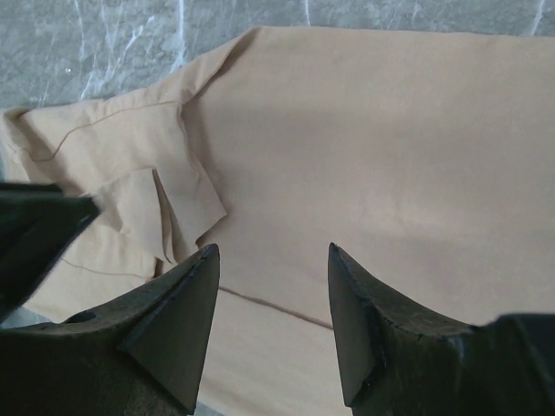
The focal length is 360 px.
distance from point 188,190 to point 301,170 in cm? Leave out the unit.
10.4

Depth estimate for point 214,218, please. In cm, please. Leave out the unit.
29.9

How much further from the camera does point 188,190 appear to be than point 131,400 in cm? Leave out the unit.
23.6

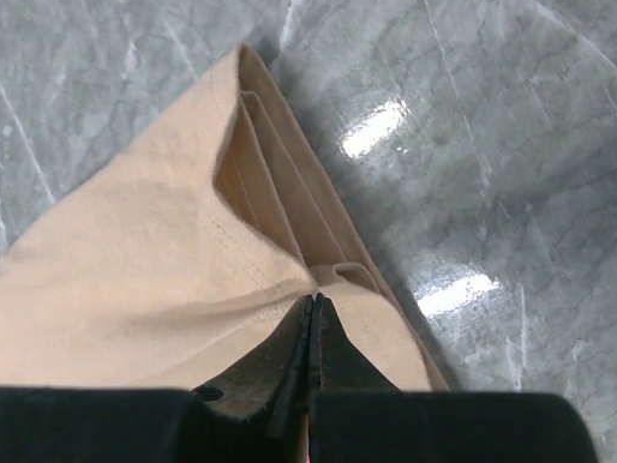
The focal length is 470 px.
distance from point 568,318 to point 383,259 in cm? Leave out the unit.
6.8

Depth estimate for point 502,36, please. In cm, please. Leave out the unit.
14.0

How much further from the camera does point 196,233 appear to be than point 383,259 in cm? Leave out the unit.
3.7

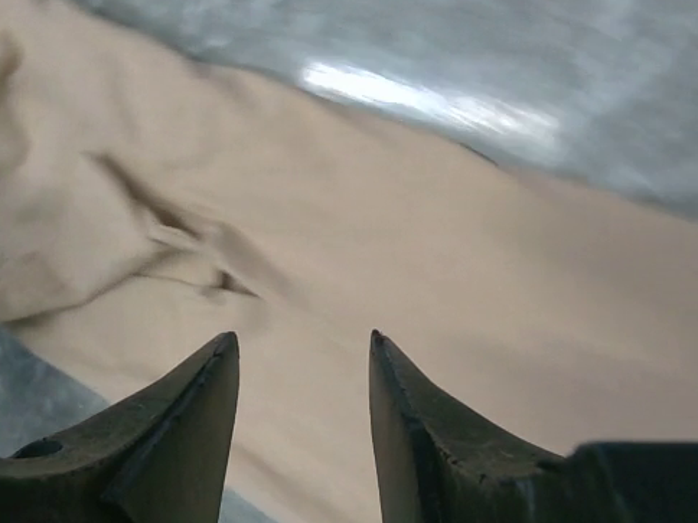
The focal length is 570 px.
distance from point 466,470 to point 652,167 in cm? Leave out the unit.
19.1

Depth estimate for point 39,195, please. In cm, please. Leave out the unit.
35.8

How much further from the camera does point 182,296 appear to be than point 466,470 in cm? Leave out the unit.
25.9

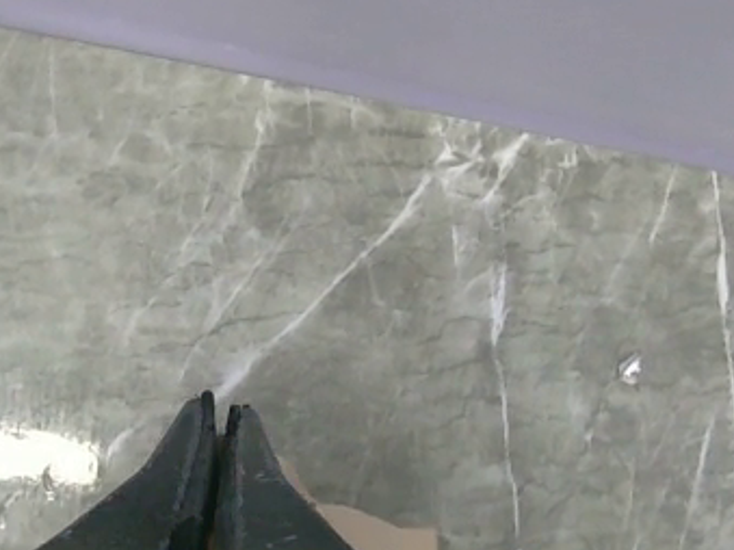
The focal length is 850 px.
distance from point 457,507 to point 198,317 in cm? Leave out the unit.
12.1

Depth estimate for point 332,332, please. In cm, please. Leave out the unit.
32.1

How much further from the camera does point 709,180 appear to be than point 150,310 in cm? Leave out the unit.
7.4

